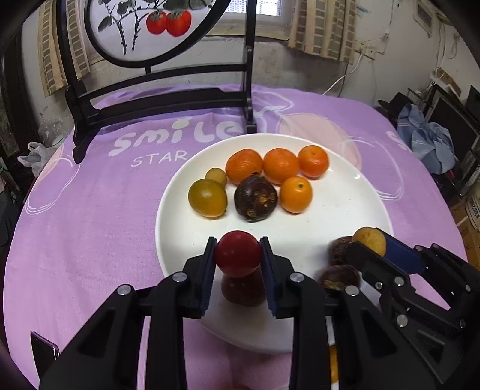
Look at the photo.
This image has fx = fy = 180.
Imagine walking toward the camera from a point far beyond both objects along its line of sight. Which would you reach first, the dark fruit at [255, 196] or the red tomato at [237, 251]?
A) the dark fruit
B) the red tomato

A

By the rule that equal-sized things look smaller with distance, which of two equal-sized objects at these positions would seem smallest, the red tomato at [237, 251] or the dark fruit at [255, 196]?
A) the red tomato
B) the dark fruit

B

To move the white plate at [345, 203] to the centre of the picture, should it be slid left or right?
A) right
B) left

B

